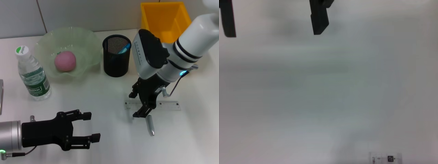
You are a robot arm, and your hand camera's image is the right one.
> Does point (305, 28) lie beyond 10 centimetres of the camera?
Yes.
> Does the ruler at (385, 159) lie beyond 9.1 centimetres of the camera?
Yes.
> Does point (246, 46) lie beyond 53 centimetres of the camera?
No.
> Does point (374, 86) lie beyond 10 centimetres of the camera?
Yes.
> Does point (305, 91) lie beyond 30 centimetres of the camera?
No.
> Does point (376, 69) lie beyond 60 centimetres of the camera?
No.
